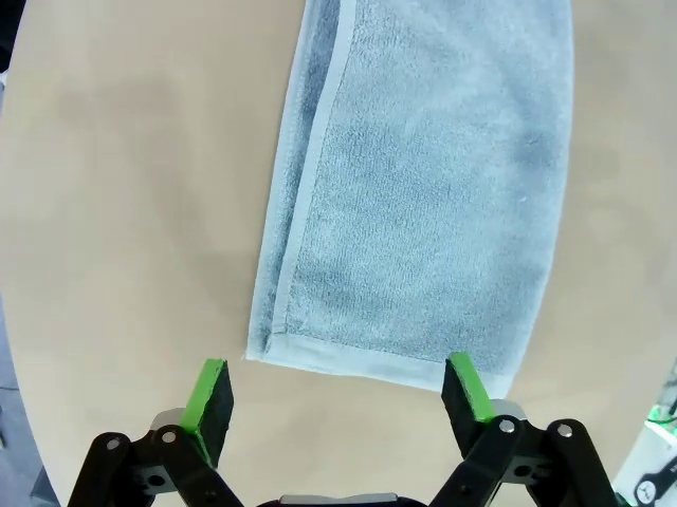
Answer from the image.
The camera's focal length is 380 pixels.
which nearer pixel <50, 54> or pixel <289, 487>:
pixel <50, 54>
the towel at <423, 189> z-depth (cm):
21.0
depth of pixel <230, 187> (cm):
20.2
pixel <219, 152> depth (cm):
19.7
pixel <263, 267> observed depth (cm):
21.4
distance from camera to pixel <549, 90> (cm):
20.0
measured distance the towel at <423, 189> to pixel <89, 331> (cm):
22.9
